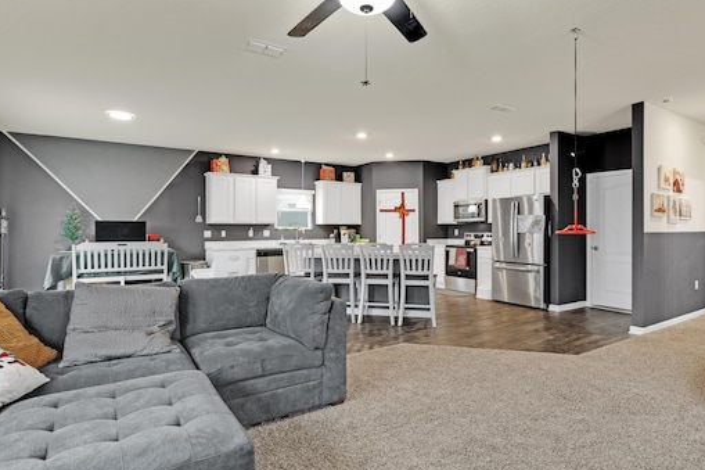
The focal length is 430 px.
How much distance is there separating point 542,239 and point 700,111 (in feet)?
7.60

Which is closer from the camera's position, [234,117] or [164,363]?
[164,363]

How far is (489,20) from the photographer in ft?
9.48

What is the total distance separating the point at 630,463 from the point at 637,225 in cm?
346

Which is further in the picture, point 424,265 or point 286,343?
point 424,265

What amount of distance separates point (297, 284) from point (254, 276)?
456 millimetres

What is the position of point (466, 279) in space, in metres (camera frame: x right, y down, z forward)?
(2.08, 0.82, 7.87)

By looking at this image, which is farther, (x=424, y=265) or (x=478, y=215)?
(x=478, y=215)

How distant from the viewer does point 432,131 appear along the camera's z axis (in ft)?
19.8

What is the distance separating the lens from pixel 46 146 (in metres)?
6.05

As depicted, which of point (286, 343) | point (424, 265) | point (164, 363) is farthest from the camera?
point (424, 265)

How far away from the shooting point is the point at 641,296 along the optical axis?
15.6 ft

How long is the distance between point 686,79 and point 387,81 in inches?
109

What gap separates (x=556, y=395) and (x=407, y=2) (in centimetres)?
276

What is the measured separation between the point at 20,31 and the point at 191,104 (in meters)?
1.81

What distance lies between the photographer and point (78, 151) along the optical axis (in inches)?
246

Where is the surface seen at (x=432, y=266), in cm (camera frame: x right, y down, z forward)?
(95, 38, 508)

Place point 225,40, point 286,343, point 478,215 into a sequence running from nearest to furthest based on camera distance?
point 286,343
point 225,40
point 478,215

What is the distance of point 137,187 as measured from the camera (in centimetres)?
667

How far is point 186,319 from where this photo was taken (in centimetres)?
278

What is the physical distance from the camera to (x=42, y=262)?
6048 mm

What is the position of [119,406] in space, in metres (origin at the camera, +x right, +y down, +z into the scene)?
(-0.91, 0.67, 1.63)

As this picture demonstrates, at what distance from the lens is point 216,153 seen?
7.38 metres
